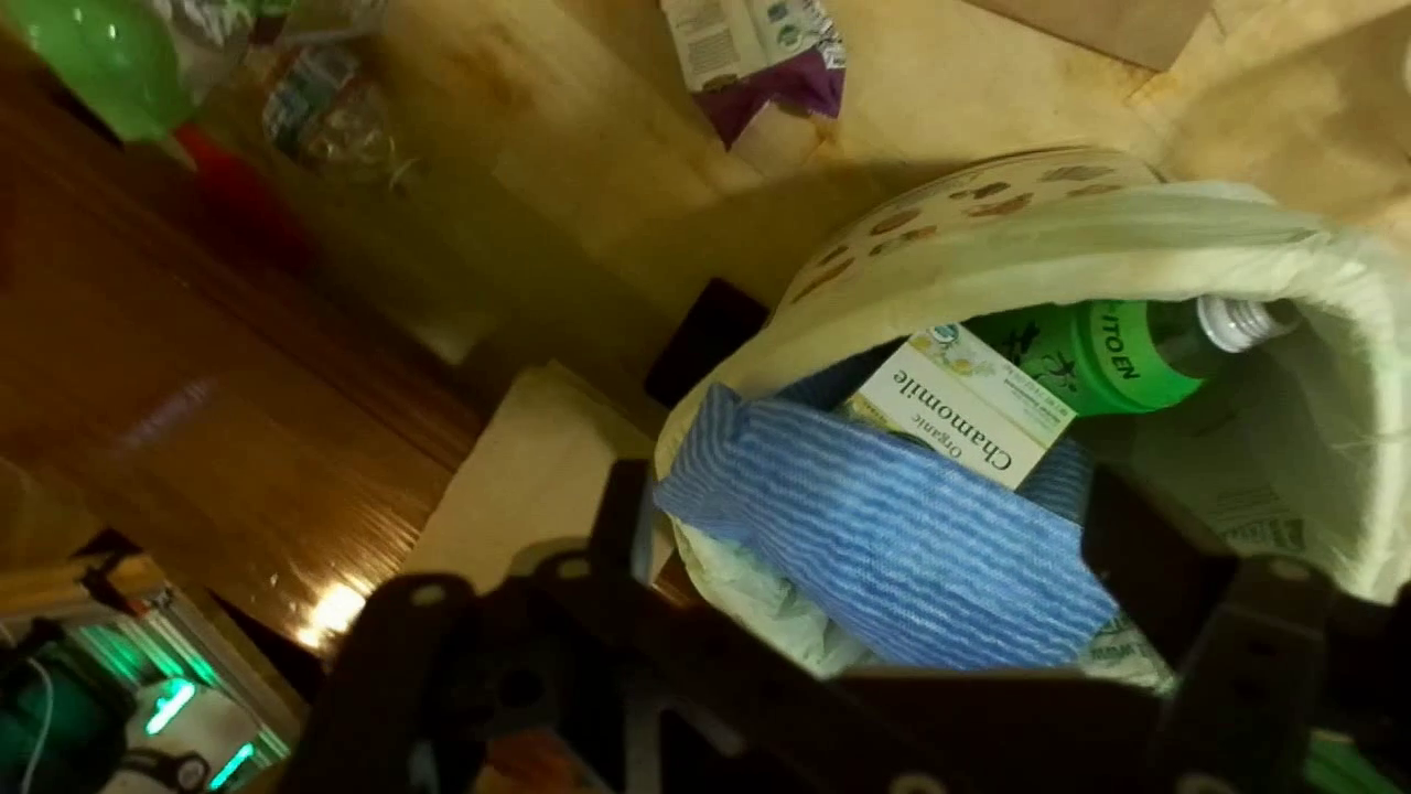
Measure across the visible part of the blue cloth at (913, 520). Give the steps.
Real span ≈ 17.6 cm
Edge pixels: (699, 417), (1114, 618)
Span in pixels = √((1114 − 699)² + (618 − 417)²) = 461 px
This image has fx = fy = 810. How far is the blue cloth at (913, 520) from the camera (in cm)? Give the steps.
Distance from the camera = focal length × real span / span in pixels = 810 × 17.6 / 461 = 30.9 cm
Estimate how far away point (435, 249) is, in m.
0.572
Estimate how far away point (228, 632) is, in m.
1.198
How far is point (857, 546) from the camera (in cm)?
31.2
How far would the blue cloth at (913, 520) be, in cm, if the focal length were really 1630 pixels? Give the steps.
Distance from the camera = focal length × real span / span in pixels = 1630 × 17.6 / 461 = 62.2 cm
